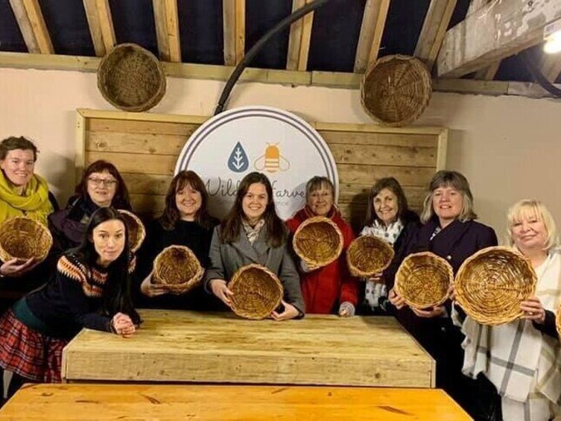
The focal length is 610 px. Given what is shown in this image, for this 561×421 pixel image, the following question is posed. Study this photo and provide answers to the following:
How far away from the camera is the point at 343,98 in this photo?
4028 millimetres

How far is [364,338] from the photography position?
8.83 feet

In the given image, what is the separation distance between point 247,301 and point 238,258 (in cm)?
25

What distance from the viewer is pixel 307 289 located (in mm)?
3411

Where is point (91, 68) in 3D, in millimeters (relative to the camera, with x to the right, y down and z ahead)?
(-1210, -905, 3881)

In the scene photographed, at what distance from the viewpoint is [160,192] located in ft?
12.8

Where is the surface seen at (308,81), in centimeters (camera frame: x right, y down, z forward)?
(18, -85, 397)

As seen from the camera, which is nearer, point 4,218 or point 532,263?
point 532,263

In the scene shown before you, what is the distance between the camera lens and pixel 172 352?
241 cm

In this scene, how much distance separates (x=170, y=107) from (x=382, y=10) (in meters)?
1.48

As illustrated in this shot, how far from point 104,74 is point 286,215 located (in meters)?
1.42

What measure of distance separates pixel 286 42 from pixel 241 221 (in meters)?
1.36

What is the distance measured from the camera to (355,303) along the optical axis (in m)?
3.36

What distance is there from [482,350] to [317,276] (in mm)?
1030

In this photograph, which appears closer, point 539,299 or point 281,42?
point 539,299

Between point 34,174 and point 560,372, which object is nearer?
point 560,372

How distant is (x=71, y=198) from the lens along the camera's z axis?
136 inches

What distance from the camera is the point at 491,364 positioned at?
2633mm

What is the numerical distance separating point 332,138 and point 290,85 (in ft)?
1.49

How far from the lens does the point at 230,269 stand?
3.12m

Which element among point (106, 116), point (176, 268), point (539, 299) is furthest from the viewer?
point (106, 116)

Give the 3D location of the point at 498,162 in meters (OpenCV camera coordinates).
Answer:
(1.49, -0.32, 4.11)

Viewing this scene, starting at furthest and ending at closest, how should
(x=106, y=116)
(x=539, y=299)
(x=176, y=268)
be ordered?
(x=106, y=116), (x=176, y=268), (x=539, y=299)
